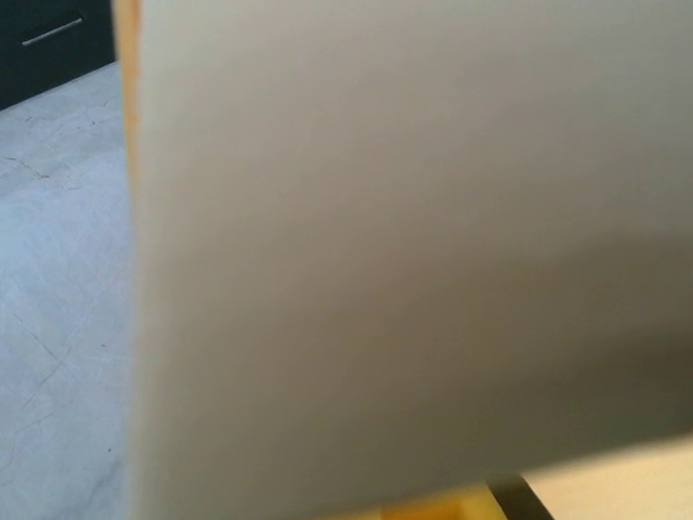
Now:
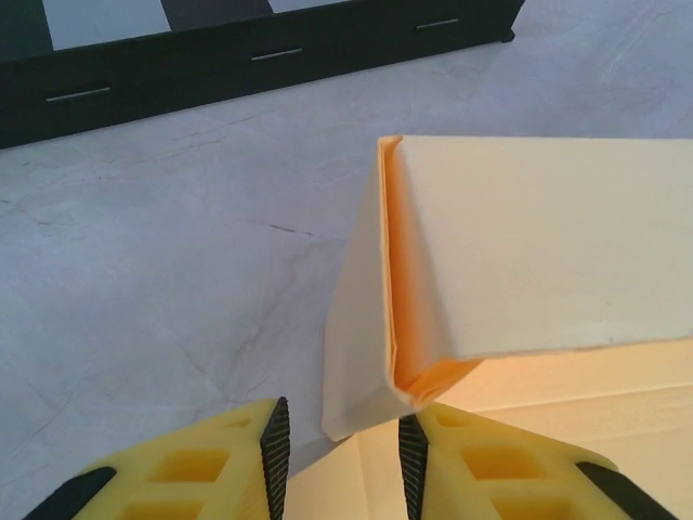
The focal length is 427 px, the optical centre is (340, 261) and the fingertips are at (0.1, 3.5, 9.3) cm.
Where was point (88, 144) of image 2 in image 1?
[82, 89]
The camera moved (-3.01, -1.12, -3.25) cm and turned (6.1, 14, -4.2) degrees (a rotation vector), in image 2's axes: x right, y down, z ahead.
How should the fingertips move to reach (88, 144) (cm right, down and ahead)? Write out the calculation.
In image 1: (82, 89)
Lens distortion: small
Without the rotation = (82, 89) rotated by (-6.1, -14, 4.2) degrees = (-57, 86)
Parallax in x = -57 - 88 = -145 px
Pixels from centre = -57 - 340 = -397 px
Depth = (focal length × move right - pixels from centre × move ahead) / parallax = (427 × (-3.01) - (-397) × (-3.25)) / (-145) = (-1285.27 - 1290.25) / (-145) = -2575.52 / (-145) = 17.8 cm
Right of the camera ≈ -10.7 cm
Down from the camera ≈ -4.9 cm
Offset = (right, down, depth) - fingertips = (-10.7, -4.9, 17.8) - (0.1, 3.5, 9.3) = (-10.8, -8.4, 8.5) cm
Between the fingers? no
